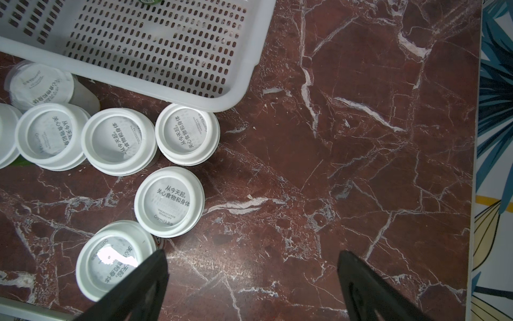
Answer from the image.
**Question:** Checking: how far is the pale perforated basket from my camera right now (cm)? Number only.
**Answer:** 29.1

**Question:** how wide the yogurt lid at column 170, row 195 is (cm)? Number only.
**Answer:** 7.0

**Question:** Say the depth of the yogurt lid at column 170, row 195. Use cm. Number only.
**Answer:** 20.1

